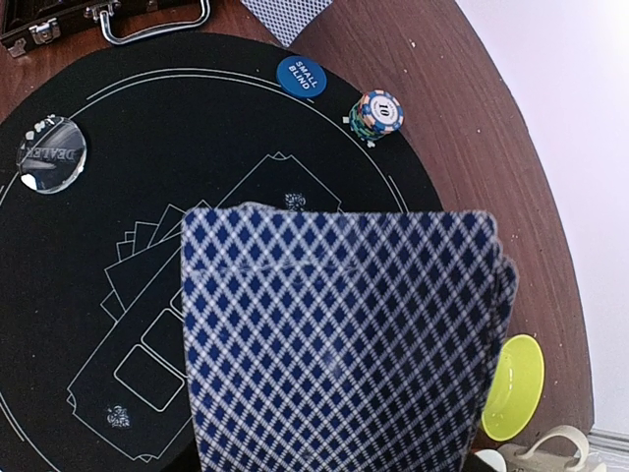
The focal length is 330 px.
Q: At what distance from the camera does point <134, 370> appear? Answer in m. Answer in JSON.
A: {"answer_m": 0.202}
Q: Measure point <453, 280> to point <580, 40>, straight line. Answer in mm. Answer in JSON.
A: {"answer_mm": 506}
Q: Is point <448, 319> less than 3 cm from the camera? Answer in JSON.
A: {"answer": false}
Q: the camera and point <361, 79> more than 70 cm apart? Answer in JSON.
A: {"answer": false}
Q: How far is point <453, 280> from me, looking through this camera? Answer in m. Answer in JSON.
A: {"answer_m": 0.056}
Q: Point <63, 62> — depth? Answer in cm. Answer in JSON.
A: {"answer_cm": 21.0}
